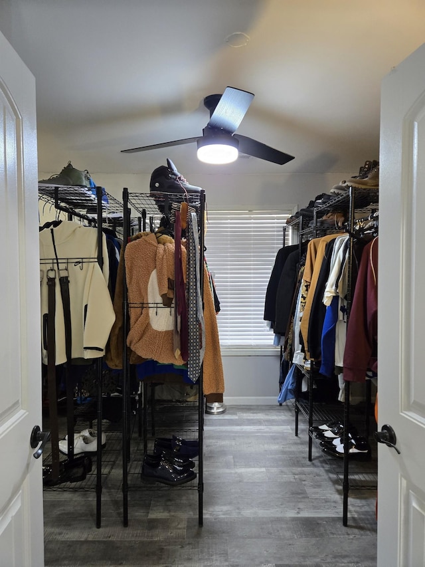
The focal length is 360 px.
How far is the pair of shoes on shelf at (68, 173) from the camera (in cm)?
215.6
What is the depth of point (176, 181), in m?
2.10
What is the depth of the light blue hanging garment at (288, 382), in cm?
316.2
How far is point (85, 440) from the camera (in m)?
2.63
